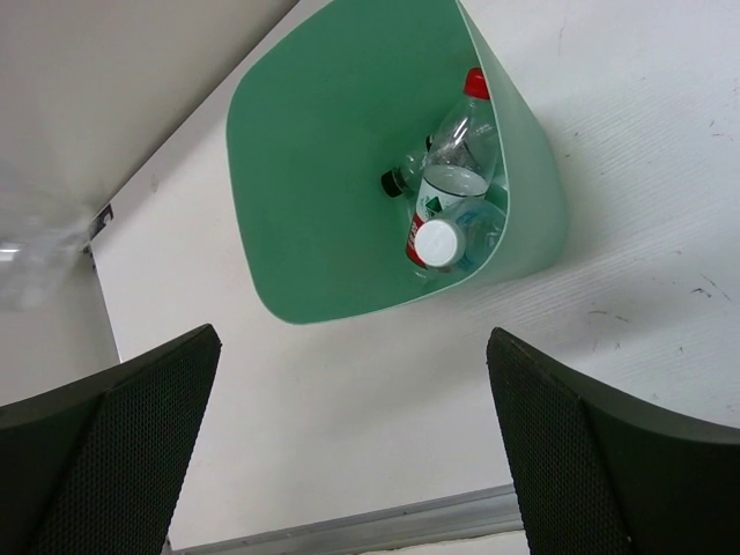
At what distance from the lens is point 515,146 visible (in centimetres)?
26.5

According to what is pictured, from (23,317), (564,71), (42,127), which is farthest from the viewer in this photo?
(23,317)

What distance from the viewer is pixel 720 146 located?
39.3 cm

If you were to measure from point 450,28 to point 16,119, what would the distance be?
2.189 ft

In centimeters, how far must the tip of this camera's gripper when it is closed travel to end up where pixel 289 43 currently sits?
26.7

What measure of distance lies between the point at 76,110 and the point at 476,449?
2.458 ft

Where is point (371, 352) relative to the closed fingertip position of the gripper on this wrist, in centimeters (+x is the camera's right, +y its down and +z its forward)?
(0.8, 7.3, 45.0)

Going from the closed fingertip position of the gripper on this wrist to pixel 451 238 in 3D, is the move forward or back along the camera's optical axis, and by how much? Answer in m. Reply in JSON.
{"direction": "forward", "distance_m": 0.143}

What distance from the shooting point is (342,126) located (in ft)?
1.396

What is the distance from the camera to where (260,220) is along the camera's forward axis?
0.365 m

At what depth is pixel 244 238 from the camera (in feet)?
1.147

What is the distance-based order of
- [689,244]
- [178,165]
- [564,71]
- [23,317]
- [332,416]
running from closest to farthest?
[689,244]
[564,71]
[332,416]
[178,165]
[23,317]

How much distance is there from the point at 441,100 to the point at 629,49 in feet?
0.609

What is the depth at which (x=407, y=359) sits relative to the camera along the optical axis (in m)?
0.571

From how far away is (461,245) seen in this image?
0.299m

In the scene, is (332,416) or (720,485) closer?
(720,485)

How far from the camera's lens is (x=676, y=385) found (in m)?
0.416

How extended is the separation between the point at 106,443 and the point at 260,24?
2.345 ft

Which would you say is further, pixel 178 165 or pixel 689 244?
pixel 178 165

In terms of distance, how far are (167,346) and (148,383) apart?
2.1cm

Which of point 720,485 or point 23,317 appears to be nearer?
point 720,485

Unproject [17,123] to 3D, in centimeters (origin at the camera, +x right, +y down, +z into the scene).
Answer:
(-52.2, -23.9, 66.3)

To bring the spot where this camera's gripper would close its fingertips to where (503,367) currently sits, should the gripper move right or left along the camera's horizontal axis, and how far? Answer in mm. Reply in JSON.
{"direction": "right", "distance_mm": 45}

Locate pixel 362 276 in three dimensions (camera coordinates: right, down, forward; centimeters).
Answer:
(-0.8, -0.7, 44.0)

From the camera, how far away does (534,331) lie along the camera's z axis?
485 millimetres

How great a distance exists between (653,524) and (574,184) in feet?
1.474

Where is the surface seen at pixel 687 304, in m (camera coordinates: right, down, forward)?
(0.290, 0.019, 0.410)
